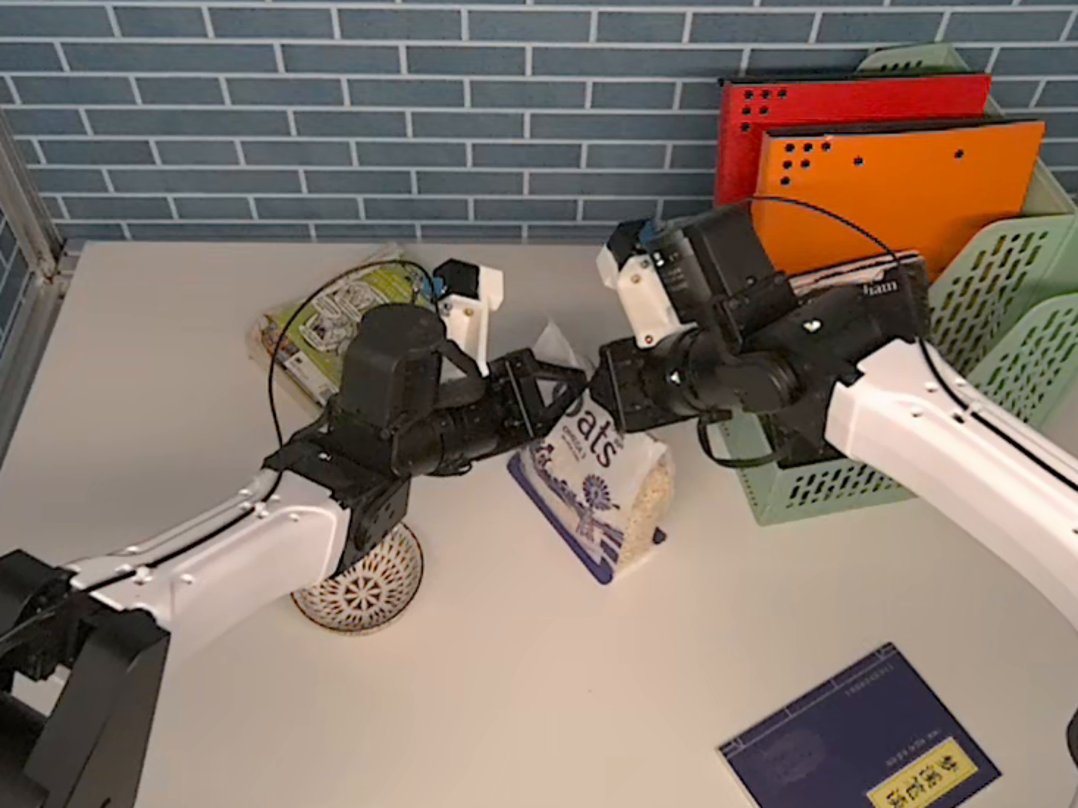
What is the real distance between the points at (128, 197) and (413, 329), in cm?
66.1
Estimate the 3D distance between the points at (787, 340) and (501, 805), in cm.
46.6
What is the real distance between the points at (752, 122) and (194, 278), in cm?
63.2
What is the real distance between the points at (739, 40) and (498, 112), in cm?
25.2
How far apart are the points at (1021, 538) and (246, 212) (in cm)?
93.6
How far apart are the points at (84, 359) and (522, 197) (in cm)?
50.1
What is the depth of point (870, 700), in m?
0.90
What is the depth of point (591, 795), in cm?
85.4
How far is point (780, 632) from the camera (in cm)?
100.7
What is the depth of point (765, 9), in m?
1.03
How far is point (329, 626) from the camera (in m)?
0.90
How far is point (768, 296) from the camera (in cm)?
65.6
